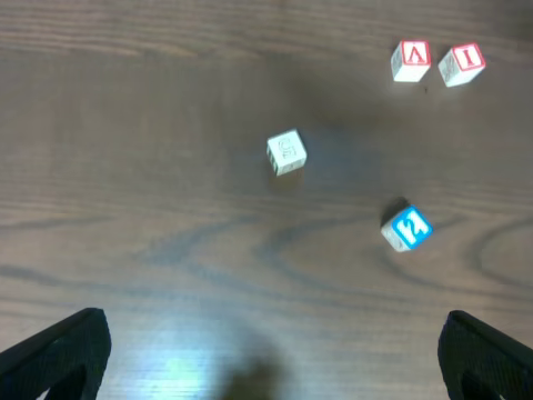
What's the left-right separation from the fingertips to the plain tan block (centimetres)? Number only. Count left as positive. -1.5
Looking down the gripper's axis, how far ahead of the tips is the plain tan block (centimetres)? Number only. 25.7
